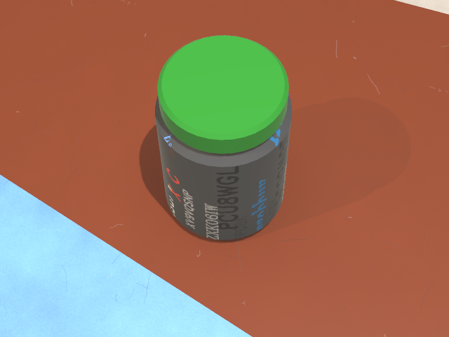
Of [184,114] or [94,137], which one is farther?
[94,137]

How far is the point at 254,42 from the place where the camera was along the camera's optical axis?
387mm

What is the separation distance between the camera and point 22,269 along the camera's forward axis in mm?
434

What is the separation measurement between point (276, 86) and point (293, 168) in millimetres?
101

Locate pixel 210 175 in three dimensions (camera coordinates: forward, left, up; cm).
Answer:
(38.2, 0.7, -0.3)

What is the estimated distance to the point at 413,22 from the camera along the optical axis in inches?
20.57

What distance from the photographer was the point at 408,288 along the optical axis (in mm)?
427

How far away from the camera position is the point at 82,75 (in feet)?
1.648

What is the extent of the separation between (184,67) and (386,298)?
15.7 centimetres

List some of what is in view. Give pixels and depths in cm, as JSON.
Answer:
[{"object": "jar", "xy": [224, 135], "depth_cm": 36.0}]

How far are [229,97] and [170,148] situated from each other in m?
0.037

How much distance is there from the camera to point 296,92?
0.494 m

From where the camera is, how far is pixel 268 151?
14.90 inches

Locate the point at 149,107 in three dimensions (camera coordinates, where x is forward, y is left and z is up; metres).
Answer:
(0.489, 0.044, 0.036)

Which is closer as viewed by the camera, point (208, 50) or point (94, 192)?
point (208, 50)

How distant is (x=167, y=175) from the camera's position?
16.23 inches

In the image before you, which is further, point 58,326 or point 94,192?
point 94,192

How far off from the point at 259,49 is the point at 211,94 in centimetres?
3.4
